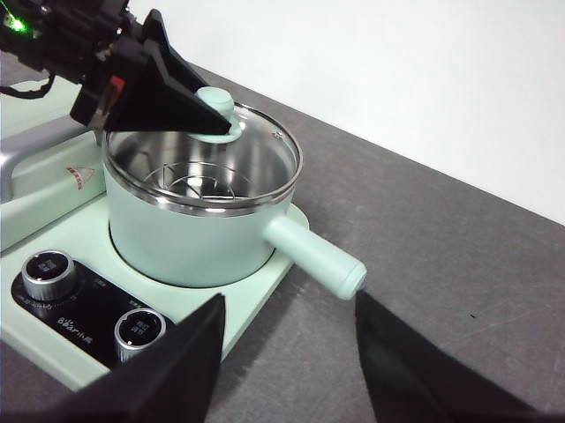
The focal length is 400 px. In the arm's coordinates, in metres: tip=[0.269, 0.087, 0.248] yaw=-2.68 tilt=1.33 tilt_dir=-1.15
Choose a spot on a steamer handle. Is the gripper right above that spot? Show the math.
Steamer handle: at (315, 254)
Spot straight below the gripper: below the picture
Offset right in the picture ≈ 0.037 m
Offset up in the picture ≈ 0.142 m
Picture right, in the arm's axes = (cos(yaw), sin(yaw)) = (cos(-2.68), sin(-2.68)) = (-0.895, -0.445)
Picture up, in the arm's axes = (-sin(yaw), cos(yaw)) = (0.445, -0.895)
Move = offset right × picture right + offset up × picture up = 0.037 × (-0.895, -0.445) + 0.142 × (0.445, -0.895) = (0.030, -0.144) m
Target = tip + move = (0.269, 0.087) + (0.030, -0.144) = (0.299, -0.057) m
Length of the move = √(0.030² + (-0.144)²) = 0.147 m
Lined up (within 0.02 m)? 0.147 ≥ 0.02, so no
